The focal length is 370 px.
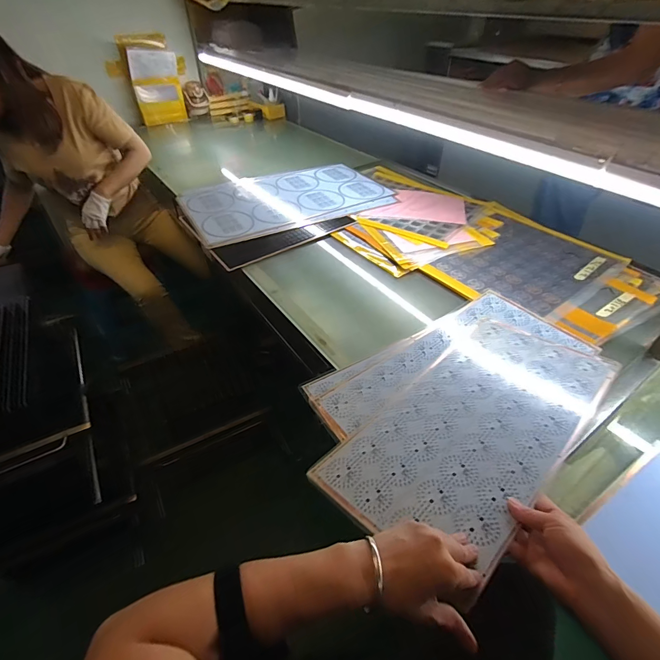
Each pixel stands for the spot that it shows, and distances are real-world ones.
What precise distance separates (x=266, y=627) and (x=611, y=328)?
789 mm

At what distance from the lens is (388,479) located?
1.646 ft

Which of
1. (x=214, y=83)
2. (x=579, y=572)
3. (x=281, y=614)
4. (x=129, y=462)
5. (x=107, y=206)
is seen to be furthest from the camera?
(x=214, y=83)

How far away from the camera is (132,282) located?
139.7cm

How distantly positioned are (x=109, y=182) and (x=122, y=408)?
84.5 centimetres

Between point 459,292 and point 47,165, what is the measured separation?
1.339 metres

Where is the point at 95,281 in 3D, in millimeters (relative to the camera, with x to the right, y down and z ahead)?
(-977, -203, 1559)

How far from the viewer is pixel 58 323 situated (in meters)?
1.118

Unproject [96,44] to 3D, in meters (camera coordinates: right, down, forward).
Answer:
(-1.136, -1.393, 1.822)

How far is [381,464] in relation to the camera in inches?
20.64

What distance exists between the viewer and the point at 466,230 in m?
1.050

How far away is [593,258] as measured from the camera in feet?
3.184

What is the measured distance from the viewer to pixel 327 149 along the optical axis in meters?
2.224

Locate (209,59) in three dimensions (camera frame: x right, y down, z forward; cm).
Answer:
(-59.6, -133.7, 185.0)

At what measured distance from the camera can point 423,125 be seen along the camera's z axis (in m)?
0.916

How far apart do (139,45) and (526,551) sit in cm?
254.8

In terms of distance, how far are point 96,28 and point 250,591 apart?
8.127 feet

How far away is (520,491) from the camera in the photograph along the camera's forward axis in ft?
1.532

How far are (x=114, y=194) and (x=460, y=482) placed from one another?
154.1cm

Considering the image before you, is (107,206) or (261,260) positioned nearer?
(261,260)

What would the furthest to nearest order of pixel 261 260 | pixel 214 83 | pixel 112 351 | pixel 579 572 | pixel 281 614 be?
pixel 214 83 → pixel 112 351 → pixel 261 260 → pixel 579 572 → pixel 281 614

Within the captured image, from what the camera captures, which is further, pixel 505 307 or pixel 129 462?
pixel 129 462

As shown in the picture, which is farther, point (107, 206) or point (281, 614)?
point (107, 206)
